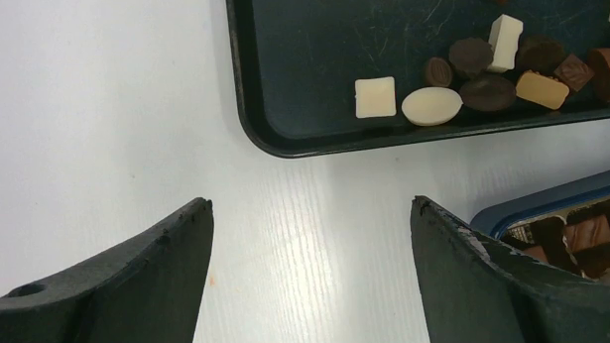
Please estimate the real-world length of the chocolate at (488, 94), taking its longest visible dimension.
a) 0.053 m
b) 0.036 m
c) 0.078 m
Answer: b
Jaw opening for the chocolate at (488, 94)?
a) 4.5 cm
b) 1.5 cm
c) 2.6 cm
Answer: c
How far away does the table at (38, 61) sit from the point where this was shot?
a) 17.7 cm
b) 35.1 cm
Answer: b
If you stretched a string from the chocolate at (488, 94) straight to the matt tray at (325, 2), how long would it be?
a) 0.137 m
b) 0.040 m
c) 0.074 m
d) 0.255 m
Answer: a
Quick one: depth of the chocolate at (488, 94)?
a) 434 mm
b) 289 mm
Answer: b
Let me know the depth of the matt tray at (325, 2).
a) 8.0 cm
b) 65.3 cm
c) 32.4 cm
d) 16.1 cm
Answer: c
